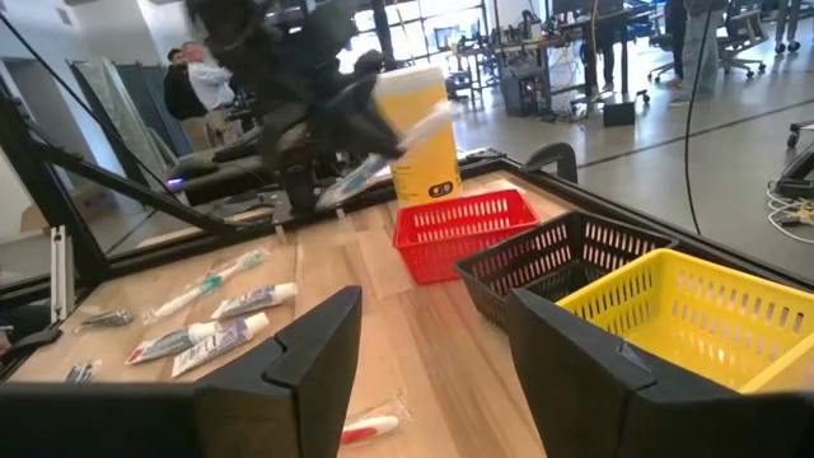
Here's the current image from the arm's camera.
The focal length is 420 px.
- After mirroring the image left-to-right, is the tube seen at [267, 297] on the left or right side?
- right
- If this photo were cropped to just its right half, would most of the tube survive the crop?
- no
